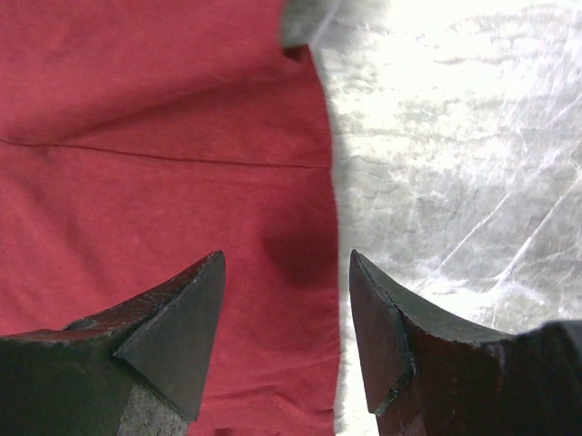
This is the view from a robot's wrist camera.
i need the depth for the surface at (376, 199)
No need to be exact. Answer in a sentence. From the look of it, the surface at (376, 199) is 0.15 m from the camera.
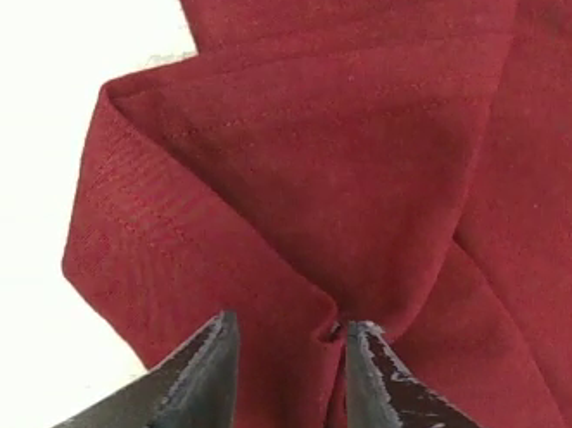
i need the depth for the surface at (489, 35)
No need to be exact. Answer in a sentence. From the look of it, the surface at (489, 35) is 0.21 m from the camera.
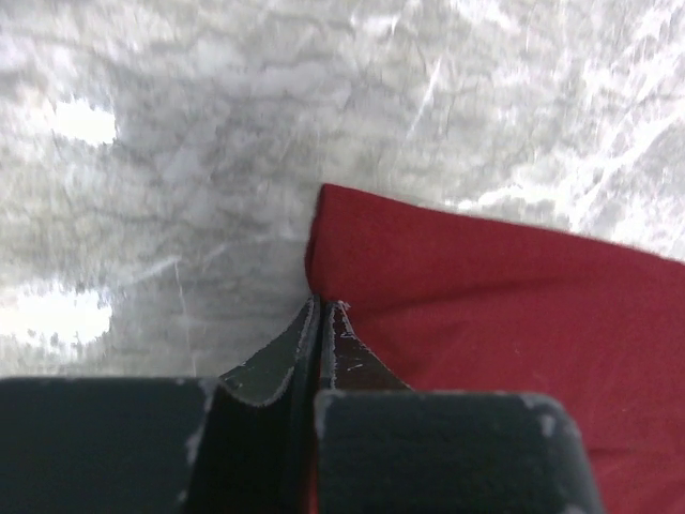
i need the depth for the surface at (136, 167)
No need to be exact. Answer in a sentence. From the look of it, the surface at (136, 167) is 0.12 m from the camera.
